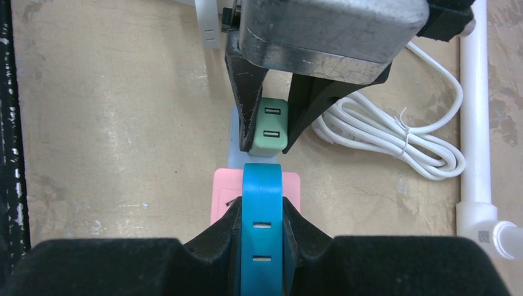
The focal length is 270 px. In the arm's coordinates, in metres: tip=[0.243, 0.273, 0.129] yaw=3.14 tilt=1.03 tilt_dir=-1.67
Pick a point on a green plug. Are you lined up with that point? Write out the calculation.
Green plug: pixel (268, 126)
Where the gripper would land if lowered straight down: (245, 203)
Gap right in the picture ≈ 0.010 m
Gap up in the picture ≈ 0.056 m
Picture right, in the arm's axes = (cos(yaw), sin(yaw)) = (cos(3.14), sin(3.14)) = (-1.000, 0.002)
Picture up, in the arm's axes = (-sin(yaw), cos(yaw)) = (-0.002, -1.000)
Move = gap right × picture right + gap up × picture up = 0.010 × (-1.000, 0.002) + 0.056 × (-0.002, -1.000) = (-0.010, -0.056) m
New position = tip + move = (0.243, 0.273) + (-0.010, -0.056) = (0.233, 0.217) m
Distance to move = √((-0.010)² + (-0.056)²) = 0.057 m
Lined up (within 0.02 m)? 0.057 ≥ 0.02, so no
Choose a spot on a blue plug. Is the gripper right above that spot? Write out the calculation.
Blue plug: pixel (262, 234)
Where the gripper would land if lowered straight down: (245, 203)
Gap right in the picture ≈ -0.006 m (measured parallel to the ground, though from here the point appears right of the landing spot)
Gap up in the picture ≈ -0.015 m
Picture right, in the arm's axes = (cos(yaw), sin(yaw)) = (cos(3.14), sin(3.14)) = (-1.000, 0.002)
Picture up, in the arm's axes = (-sin(yaw), cos(yaw)) = (-0.002, -1.000)
Move = gap right × picture right + gap up × picture up = -0.006 × (-1.000, 0.002) + (-0.015) × (-0.002, -1.000) = (0.006, 0.015) m
New position = tip + move = (0.243, 0.273) + (0.006, 0.015) = (0.249, 0.288) m
Distance to move = √(0.006² + 0.015²) = 0.016 m
Lined up (within 0.02 m)? 0.016 < 0.02, so yes
